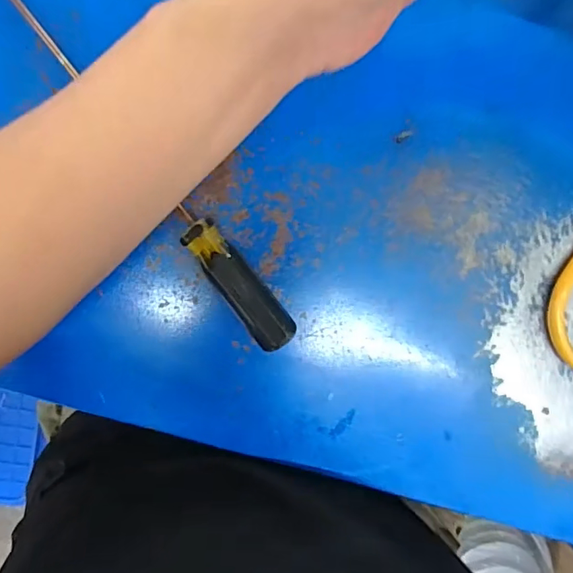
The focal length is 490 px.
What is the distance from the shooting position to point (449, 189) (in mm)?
334

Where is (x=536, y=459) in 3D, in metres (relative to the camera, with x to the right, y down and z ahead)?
(0.178, 0.123, 0.361)

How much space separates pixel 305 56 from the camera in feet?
0.656

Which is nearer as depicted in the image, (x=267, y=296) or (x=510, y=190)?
(x=267, y=296)

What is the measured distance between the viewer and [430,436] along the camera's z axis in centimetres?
35.2

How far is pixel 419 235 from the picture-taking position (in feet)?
1.096

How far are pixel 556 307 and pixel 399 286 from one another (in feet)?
0.351

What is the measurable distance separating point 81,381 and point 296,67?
24.8cm

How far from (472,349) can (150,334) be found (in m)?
0.223

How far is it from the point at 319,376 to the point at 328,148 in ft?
0.501

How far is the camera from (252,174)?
12.52 inches

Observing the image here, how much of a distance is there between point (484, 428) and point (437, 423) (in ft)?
0.111

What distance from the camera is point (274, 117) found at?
0.315m

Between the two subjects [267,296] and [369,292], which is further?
[369,292]

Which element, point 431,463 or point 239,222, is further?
point 431,463

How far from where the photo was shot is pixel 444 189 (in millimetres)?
333

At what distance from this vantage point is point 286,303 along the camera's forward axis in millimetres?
329

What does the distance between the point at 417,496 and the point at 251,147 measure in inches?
10.57

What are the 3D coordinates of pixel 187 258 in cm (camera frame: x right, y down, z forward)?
(-6.6, -1.9, 31.7)

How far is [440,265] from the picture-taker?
339mm

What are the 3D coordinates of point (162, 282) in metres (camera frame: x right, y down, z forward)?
(-0.083, -0.003, 0.323)
